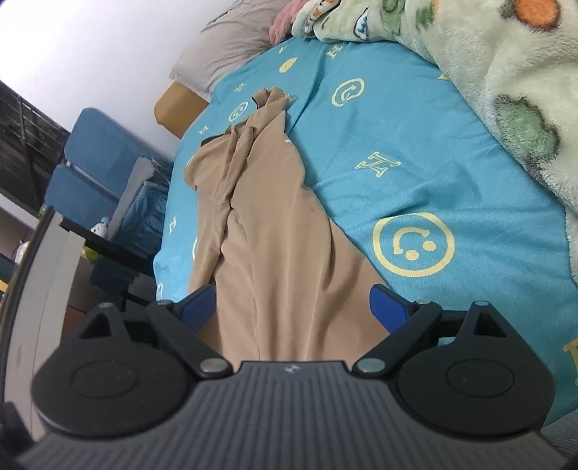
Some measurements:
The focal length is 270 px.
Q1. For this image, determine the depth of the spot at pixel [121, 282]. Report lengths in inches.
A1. 48.6 inches

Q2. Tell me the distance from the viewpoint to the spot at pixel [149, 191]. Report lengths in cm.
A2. 101.0 centimetres

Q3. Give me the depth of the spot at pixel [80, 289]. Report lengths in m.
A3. 1.191 metres

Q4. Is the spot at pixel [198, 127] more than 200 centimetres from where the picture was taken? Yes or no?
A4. no

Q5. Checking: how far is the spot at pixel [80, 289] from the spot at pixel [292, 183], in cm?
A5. 159.3 centimetres

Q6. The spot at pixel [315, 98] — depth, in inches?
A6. 19.1 inches

